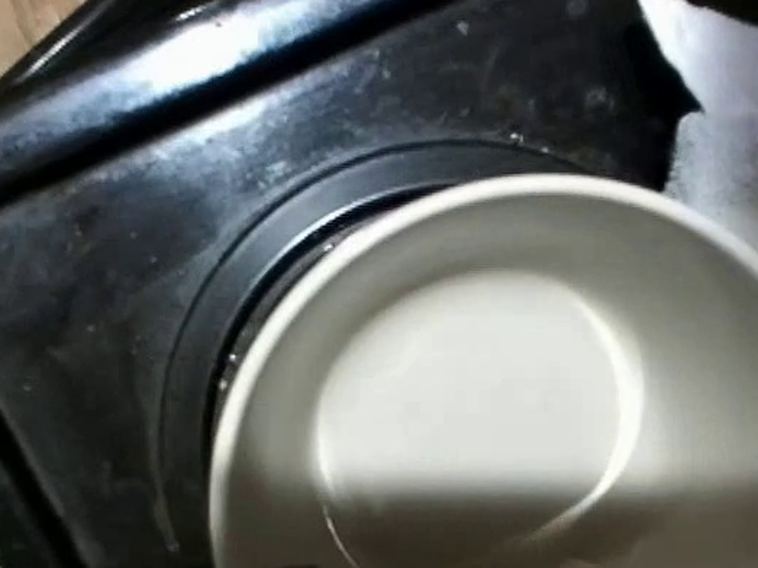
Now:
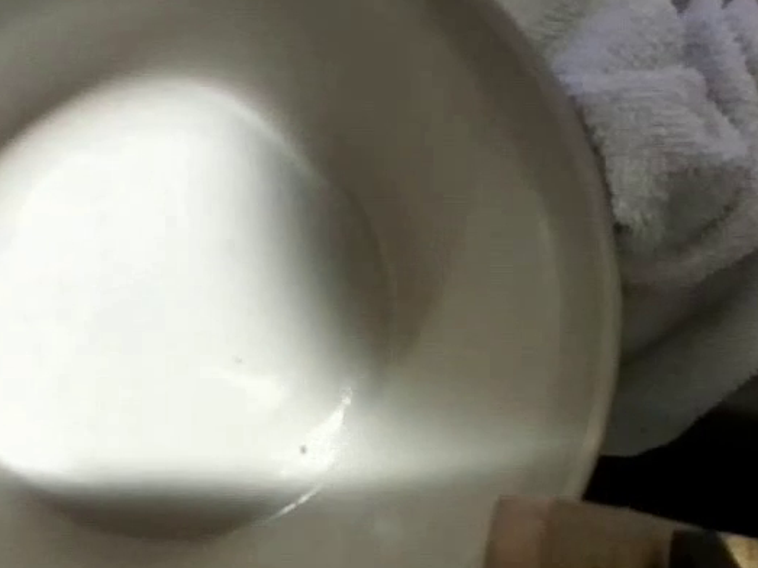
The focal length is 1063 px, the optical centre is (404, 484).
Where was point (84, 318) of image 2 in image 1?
[420, 426]
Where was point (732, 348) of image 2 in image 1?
out of view
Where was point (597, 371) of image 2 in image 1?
out of view
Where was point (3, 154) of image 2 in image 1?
[403, 300]
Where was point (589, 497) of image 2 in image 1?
out of view
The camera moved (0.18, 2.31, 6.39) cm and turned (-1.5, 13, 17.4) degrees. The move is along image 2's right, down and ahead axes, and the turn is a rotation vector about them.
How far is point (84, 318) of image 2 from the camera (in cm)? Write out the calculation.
Same point in image 1: (420, 426)
Lens distortion: small
Without the rotation = (420, 426) rotated by (1.5, -13, -17.4) degrees = (156, 432)
Disparity in y = 432 - 318 = 114 px
Pixels from centre = 432 - 484 = -52 px
Depth = (focal length * move down - pixels from centre * move ahead) / disparity = (1063 * 2.31 - (-52) * 6.39) / 114 = (2455.53 - (-332.28)) / 114 = 2787.81 / 114 = 24.5 cm
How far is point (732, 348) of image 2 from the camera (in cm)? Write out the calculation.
Same point in image 1: out of view, so can't triangulate
Depth ~ 26.2 cm
